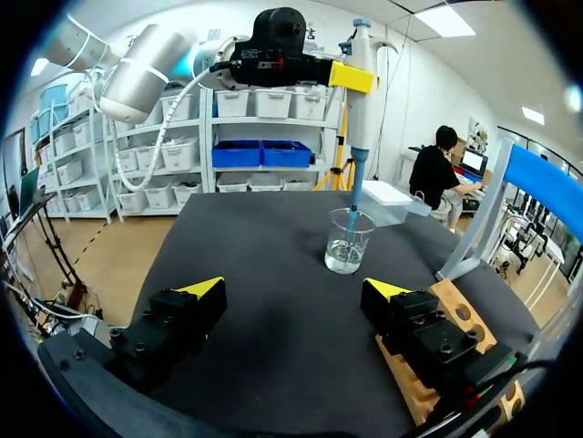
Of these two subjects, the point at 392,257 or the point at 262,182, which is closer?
the point at 392,257

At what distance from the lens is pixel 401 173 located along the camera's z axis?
231.9cm

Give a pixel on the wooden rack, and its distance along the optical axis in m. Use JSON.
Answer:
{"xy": [447, 295], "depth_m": 0.129}

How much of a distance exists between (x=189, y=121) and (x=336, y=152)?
1.311 metres

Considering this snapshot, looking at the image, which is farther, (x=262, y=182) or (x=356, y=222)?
(x=262, y=182)

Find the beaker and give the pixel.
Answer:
(346, 242)

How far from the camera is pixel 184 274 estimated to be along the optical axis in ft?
0.785

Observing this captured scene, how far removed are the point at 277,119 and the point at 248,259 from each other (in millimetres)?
1415

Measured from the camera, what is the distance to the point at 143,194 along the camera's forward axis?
60.12 inches

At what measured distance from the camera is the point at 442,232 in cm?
39.8

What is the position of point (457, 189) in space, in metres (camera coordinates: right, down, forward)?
(1.376, -0.201, 1.186)

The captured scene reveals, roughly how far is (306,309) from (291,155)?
1.477 metres

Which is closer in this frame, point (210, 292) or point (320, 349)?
point (210, 292)

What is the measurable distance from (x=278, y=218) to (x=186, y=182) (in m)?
1.777

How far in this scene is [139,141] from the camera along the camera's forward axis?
1585 mm

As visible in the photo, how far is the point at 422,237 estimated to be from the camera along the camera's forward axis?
0.373 m

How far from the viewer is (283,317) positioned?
20.4 cm

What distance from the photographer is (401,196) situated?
1.346ft

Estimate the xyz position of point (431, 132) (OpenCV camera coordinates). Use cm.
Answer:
(219.1, -129.2, 232.5)
